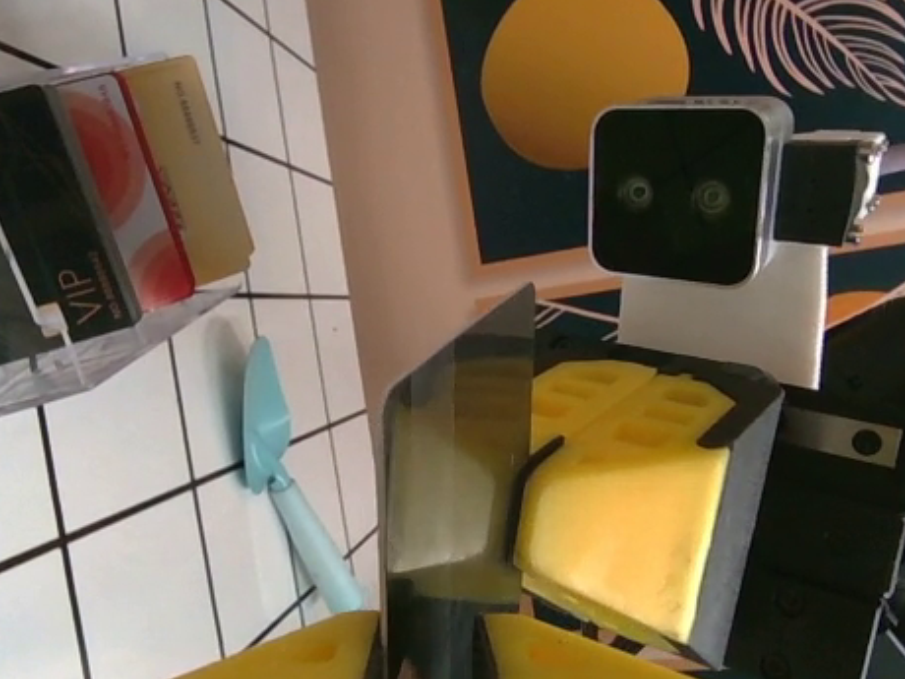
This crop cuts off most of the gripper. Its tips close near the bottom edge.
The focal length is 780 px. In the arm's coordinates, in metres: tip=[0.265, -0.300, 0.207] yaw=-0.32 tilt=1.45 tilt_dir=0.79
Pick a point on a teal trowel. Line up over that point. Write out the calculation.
Teal trowel: pixel (264, 428)
Spot straight below the gripper: (434, 648)
Error right in the image ≈ 0.263 m, after correcting for the viewing angle (in raw pixels, the point is left of the landing spot)
Error up in the image ≈ 0.219 m
Image right, in the arm's axes = (cos(yaw), sin(yaw)) = (cos(-0.32), sin(-0.32)) = (0.949, -0.315)
Image up, in the arm's axes = (-sin(yaw), cos(yaw)) = (0.315, 0.949)
Move = error right · image right + error up · image up = 0.263 · (0.949, -0.315) + 0.219 · (0.315, 0.949) = (0.319, 0.125) m
Goal = tip + move = (0.265, -0.300) + (0.319, 0.125) = (0.584, -0.175) m
Length of the move = √(0.319² + 0.125²) = 0.343 m
Lined up before the move (within 0.02 m)? 0.343 ≥ 0.02, so no
